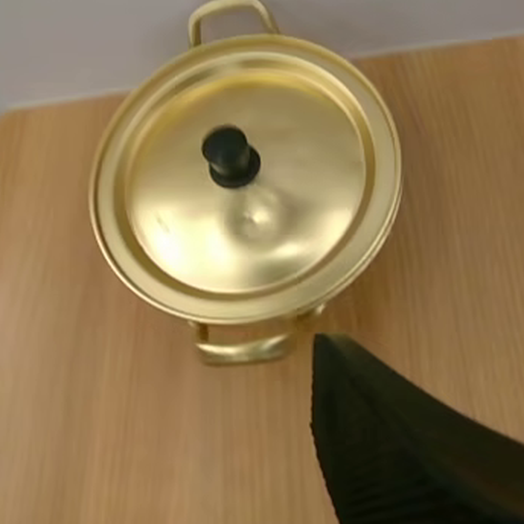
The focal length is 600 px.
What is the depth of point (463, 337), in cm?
32.2
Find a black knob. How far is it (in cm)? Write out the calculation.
Location: (230, 154)
Opposite edges: (210, 132), (248, 183)
Size in the image = √((248 - 210)² + (183 - 132)²) = 64 px
Physical size ≈ 3.3 cm
Distance from the camera = focal length × physical size / size in the image = 600 × 3.3 / 64 = 30.9 cm
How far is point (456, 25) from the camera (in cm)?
38.1
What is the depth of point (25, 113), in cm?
48.8
